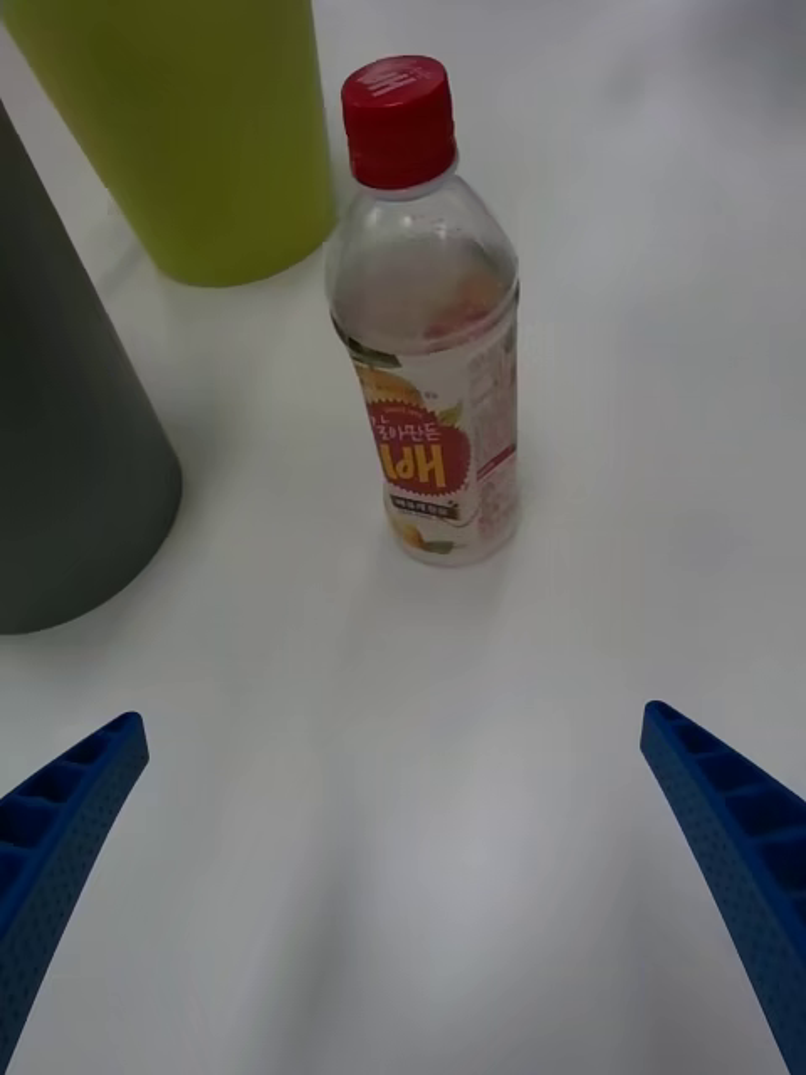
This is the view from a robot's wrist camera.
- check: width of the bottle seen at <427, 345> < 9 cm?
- yes
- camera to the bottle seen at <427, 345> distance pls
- 8.5 in
